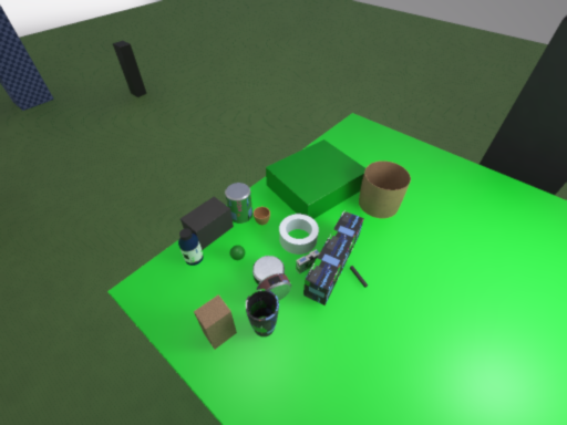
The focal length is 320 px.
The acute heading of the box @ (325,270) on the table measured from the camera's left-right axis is 61 deg.
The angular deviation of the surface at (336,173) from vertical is 90 deg.
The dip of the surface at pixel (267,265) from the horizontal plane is 0 deg.
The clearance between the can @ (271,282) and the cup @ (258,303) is 1.4 cm.
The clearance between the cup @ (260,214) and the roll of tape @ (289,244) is 5.1 cm.
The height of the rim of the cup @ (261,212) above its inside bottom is 3.2 cm.
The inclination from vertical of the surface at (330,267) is 89 deg.
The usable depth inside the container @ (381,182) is 11.7 cm.
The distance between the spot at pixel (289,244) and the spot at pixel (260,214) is 16.9 cm.
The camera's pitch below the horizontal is 48 deg.
